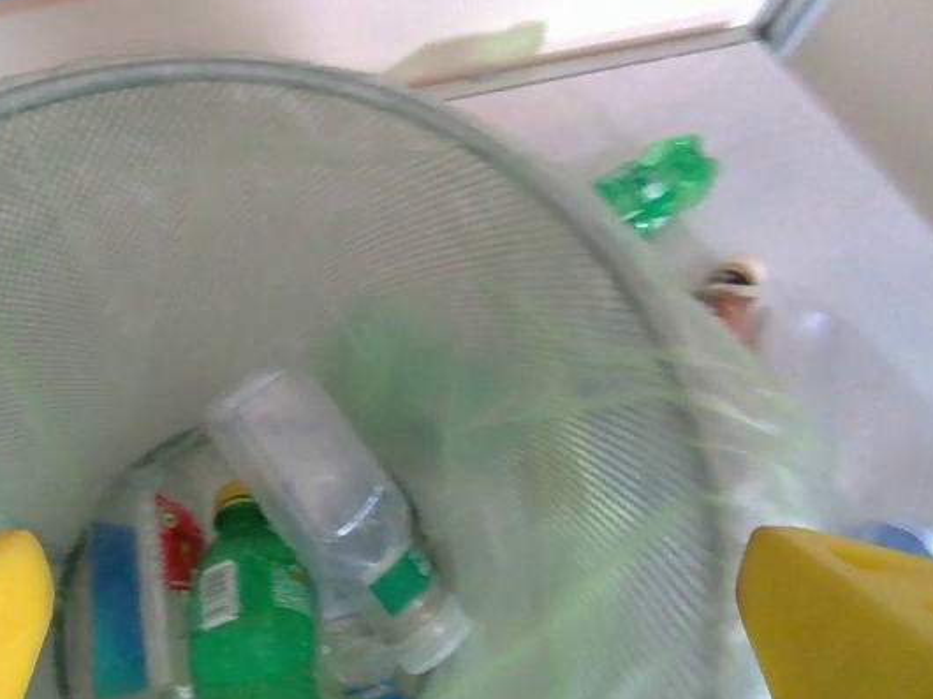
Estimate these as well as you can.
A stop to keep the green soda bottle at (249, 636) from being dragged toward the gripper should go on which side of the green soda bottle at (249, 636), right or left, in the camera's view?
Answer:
right
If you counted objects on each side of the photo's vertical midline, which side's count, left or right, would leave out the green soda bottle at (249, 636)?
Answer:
right
